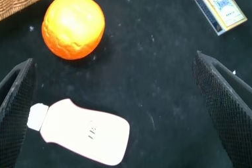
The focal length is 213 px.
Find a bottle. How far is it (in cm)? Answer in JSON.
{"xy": [81, 131], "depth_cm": 22.5}
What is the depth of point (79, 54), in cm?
24.1
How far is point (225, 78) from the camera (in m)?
0.10
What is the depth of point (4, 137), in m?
0.08
